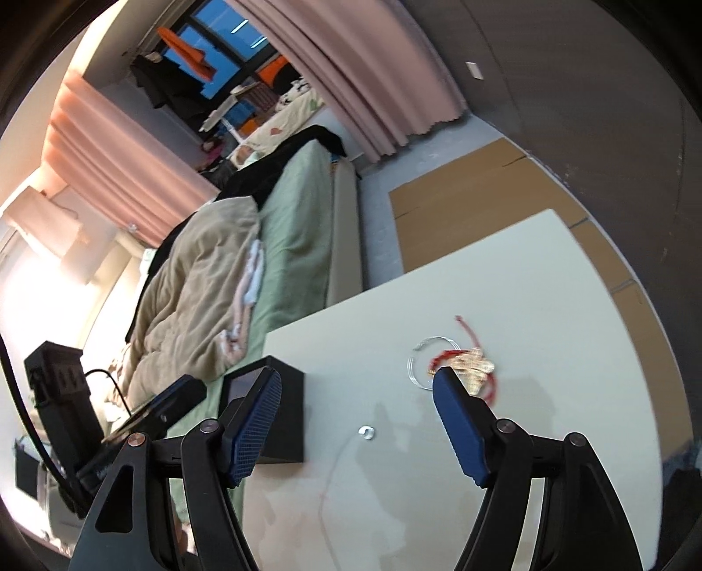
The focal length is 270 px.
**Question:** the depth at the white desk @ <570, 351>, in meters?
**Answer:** I'd estimate 0.160 m.

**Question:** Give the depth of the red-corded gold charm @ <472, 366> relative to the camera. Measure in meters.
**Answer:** 0.209 m, roughly.

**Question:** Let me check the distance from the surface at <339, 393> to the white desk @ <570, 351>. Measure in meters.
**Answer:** They're about 0.231 m apart.

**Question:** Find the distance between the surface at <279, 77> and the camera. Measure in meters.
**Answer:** I'd say 1.262 m.

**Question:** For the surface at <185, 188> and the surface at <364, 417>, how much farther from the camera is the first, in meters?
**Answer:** Around 1.308 m deeper.

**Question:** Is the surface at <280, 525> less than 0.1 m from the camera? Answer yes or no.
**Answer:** No.

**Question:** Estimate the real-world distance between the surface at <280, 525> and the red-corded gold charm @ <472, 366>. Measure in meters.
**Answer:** Around 0.271 m, point to point.

